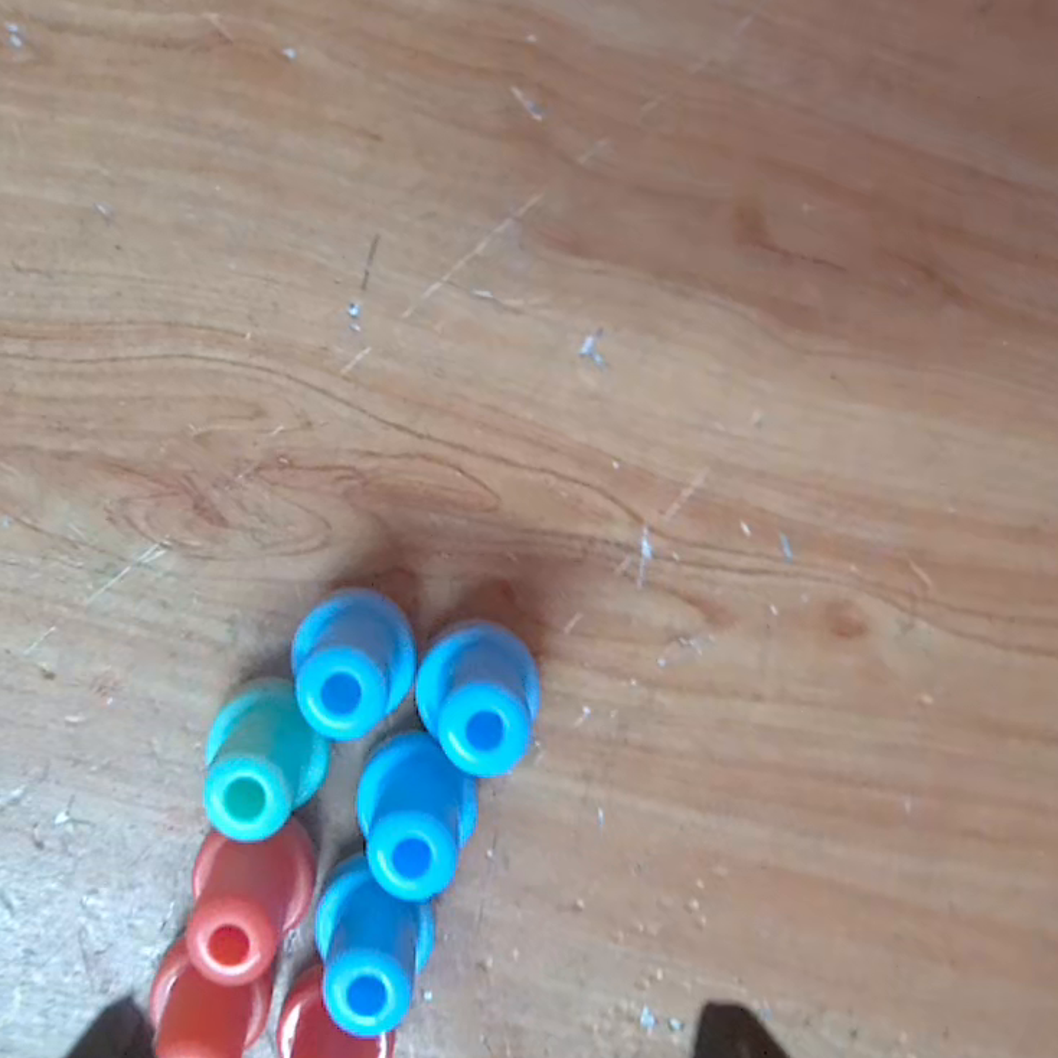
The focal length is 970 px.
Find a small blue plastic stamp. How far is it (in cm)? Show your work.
Pixel: (355, 647)
Edges: (306, 617), (397, 707)
Span in pixels = √((397 − 306)² + (707 − 617)²) = 128 px
Actual span ≈ 2.6 cm
Distance from the camera = focal length × actual span ÷ span in pixels = 970 × 2.6 ÷ 128 = 19.7 cm
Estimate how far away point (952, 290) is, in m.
0.21
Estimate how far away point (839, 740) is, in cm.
21.7
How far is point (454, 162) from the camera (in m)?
0.21
